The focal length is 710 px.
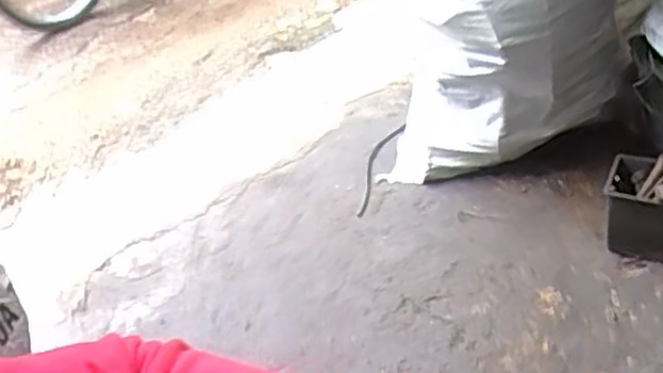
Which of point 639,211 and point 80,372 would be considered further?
point 639,211

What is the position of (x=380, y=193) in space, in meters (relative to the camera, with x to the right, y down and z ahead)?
(0.105, 0.015, 1.514)

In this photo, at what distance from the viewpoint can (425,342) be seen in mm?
1173

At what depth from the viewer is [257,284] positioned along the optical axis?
1399 mm

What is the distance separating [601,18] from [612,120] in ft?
0.707

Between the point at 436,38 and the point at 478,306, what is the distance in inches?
20.07

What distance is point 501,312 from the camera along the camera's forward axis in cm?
120.1

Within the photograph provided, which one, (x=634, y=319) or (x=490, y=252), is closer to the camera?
(x=634, y=319)

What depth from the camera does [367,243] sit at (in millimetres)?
1390

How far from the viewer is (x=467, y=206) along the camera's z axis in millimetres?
1465

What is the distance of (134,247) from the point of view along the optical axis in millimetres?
1495

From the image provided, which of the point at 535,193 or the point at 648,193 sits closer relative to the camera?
the point at 648,193

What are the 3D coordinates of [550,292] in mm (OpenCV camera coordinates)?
(372, 180, 1183)

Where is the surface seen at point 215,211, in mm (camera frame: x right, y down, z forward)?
(-251, 54, 1546)

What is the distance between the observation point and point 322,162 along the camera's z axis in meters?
1.666

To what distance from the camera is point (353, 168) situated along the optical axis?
5.245 ft

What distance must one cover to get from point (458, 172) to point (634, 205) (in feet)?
1.309

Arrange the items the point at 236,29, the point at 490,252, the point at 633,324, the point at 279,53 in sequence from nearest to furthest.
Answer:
the point at 633,324, the point at 490,252, the point at 279,53, the point at 236,29

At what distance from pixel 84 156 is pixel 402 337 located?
4.335ft

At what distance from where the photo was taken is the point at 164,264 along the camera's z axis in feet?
4.772

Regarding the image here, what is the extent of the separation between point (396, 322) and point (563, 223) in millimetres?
443

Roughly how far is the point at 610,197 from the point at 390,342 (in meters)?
0.456

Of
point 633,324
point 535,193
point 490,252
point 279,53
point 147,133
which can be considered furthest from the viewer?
point 279,53
